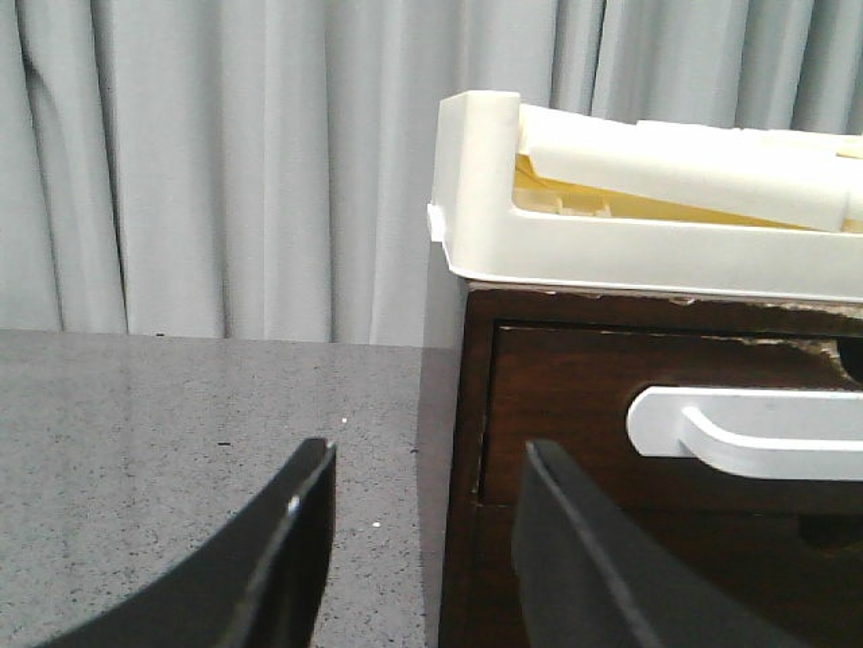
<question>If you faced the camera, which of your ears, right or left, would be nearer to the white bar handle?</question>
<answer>Left</answer>
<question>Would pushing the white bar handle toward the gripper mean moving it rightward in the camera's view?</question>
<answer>No</answer>
